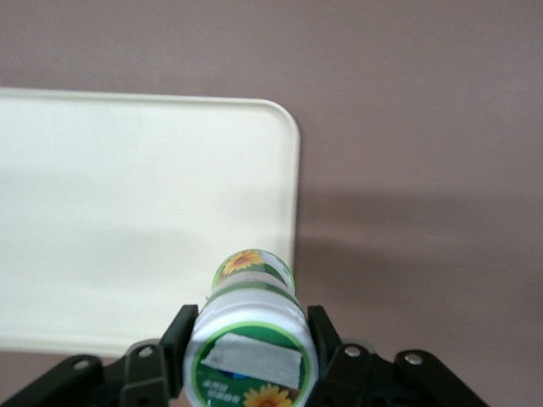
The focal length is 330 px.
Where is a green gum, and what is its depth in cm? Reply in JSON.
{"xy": [250, 334], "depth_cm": 12.4}
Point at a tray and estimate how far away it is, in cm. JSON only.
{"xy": [128, 220], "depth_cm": 32.6}
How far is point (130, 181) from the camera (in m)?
0.318
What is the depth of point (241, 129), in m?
0.303
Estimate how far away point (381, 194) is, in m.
0.312
